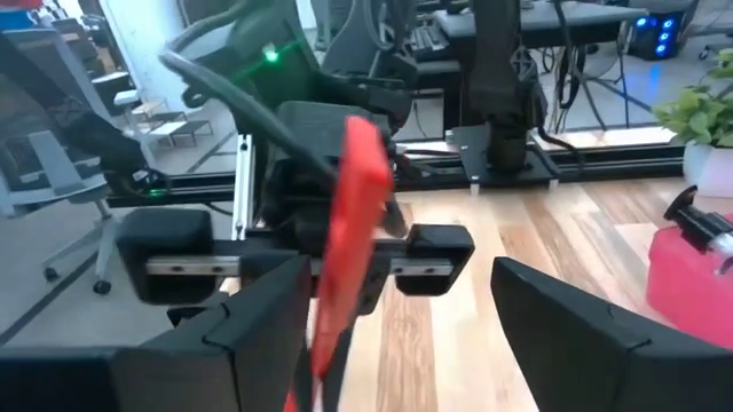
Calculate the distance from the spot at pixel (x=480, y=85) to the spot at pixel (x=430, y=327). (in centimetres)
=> about 30.6 cm
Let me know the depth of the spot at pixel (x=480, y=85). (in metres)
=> about 0.473 m
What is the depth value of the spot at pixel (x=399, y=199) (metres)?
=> about 0.578 m
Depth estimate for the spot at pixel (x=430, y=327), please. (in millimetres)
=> about 360 mm
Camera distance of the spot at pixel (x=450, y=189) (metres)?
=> about 0.581 m
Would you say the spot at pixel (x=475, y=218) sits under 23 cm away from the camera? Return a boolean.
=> false
